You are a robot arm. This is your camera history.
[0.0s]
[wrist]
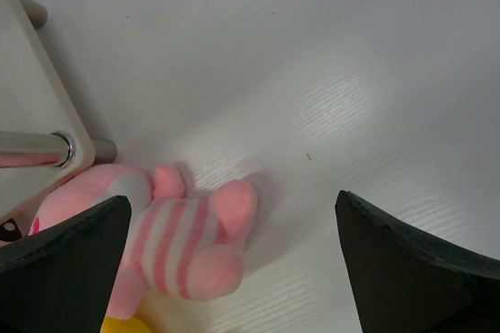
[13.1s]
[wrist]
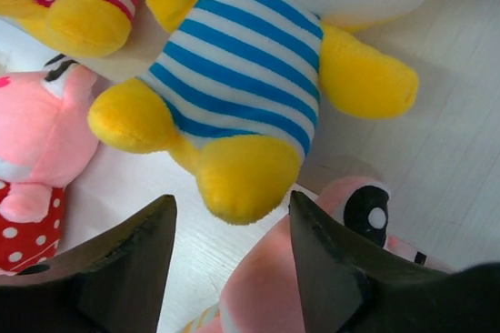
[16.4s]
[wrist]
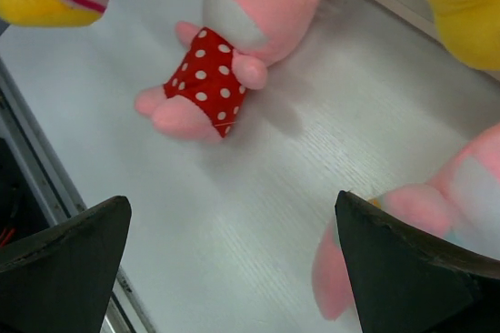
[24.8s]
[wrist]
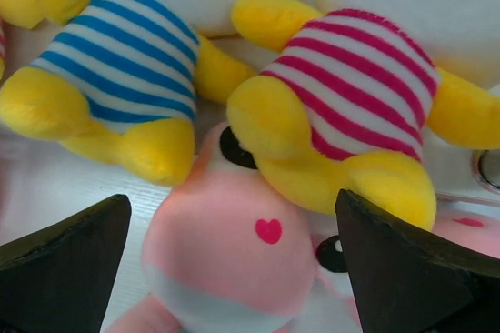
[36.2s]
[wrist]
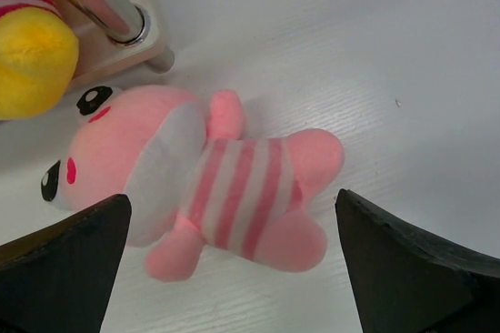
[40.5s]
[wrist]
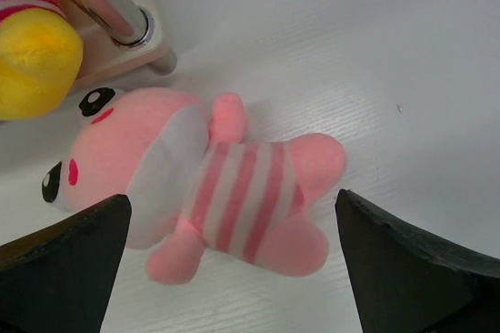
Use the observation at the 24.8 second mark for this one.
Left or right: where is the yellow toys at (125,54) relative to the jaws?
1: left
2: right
1: left

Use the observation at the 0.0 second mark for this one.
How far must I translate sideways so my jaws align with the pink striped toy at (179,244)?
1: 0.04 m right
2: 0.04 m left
2: 0.04 m left

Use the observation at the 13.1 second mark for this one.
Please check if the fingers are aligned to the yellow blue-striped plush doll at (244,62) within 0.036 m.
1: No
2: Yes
1: No

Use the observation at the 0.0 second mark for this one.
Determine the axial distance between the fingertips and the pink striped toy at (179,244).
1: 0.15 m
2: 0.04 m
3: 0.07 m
2: 0.04 m

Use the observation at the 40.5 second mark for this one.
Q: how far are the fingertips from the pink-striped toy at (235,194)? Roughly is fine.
0.07 m

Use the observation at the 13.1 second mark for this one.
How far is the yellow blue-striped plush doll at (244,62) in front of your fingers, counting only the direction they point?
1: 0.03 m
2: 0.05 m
1: 0.03 m

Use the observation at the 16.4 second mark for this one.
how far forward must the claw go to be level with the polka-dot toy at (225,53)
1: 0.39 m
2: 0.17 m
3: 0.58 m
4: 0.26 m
2: 0.17 m

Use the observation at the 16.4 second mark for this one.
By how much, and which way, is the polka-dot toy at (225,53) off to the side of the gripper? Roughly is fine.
0.01 m left

